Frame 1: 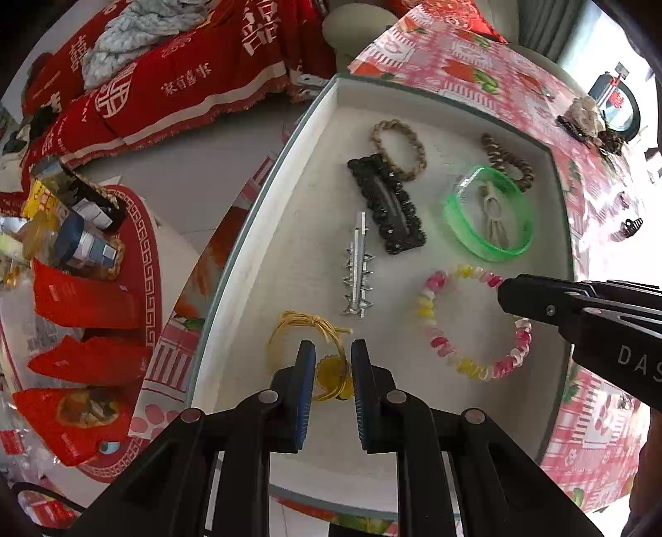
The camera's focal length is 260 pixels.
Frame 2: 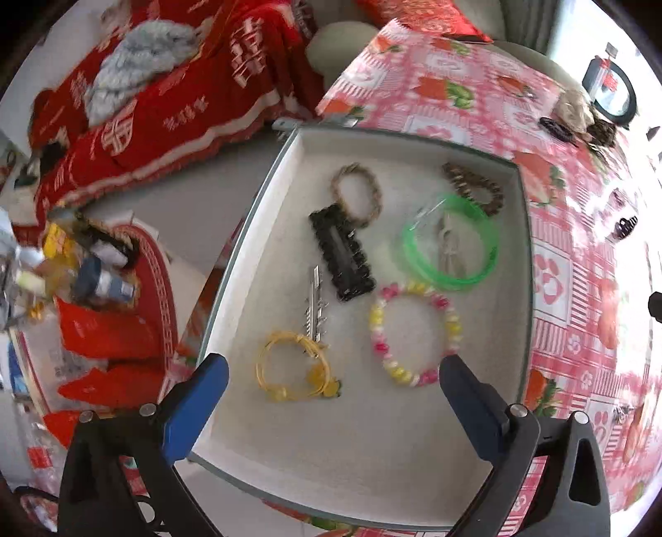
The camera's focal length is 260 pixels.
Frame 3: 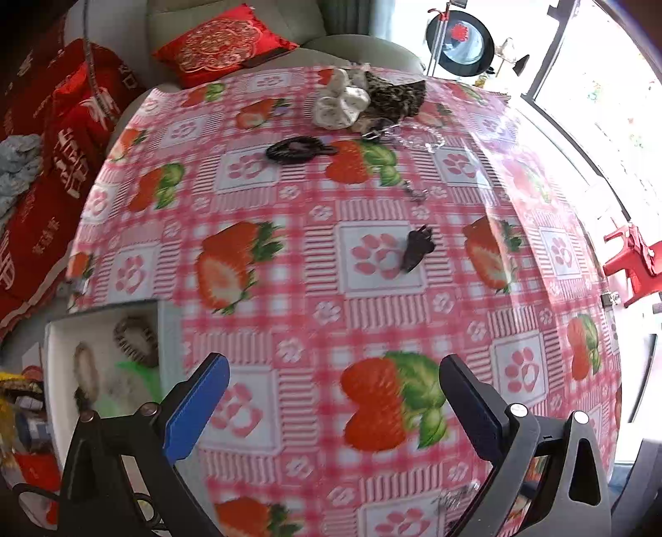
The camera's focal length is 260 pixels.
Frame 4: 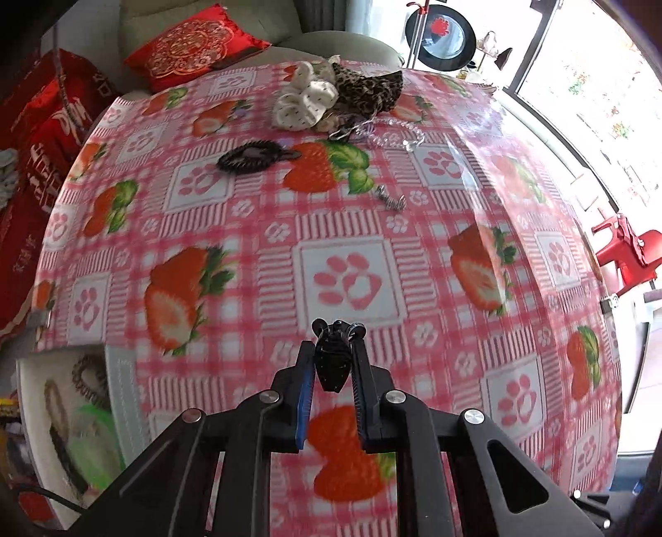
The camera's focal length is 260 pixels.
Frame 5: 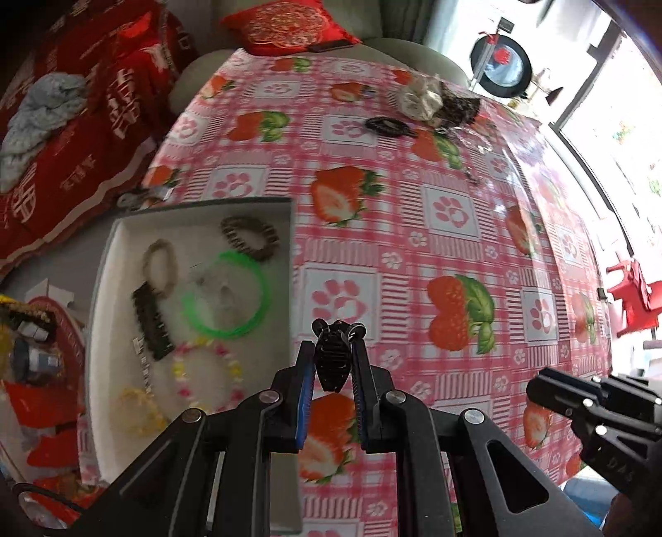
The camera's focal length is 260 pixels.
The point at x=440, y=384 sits 8.1 inches from the camera.
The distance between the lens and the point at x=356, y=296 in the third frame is 8.0 inches.
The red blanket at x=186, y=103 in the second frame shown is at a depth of 25.9 inches.
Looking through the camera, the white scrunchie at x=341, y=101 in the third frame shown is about 9.8 inches away.
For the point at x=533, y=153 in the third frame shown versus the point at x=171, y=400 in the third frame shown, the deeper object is the point at x=533, y=153 in the third frame shown.
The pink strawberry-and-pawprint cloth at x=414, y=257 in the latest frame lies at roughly 9.7 inches from the camera.
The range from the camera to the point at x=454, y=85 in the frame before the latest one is 13.2 inches.
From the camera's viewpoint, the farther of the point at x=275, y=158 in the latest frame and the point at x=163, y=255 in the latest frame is the point at x=275, y=158 in the latest frame.
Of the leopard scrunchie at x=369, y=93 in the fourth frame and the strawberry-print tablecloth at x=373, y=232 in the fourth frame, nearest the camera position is the strawberry-print tablecloth.
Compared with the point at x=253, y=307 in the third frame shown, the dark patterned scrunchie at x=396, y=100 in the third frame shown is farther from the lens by 2.8 inches.
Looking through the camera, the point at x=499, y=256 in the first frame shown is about 5.7 inches away.
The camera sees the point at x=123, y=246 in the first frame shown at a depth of 15.0 inches.
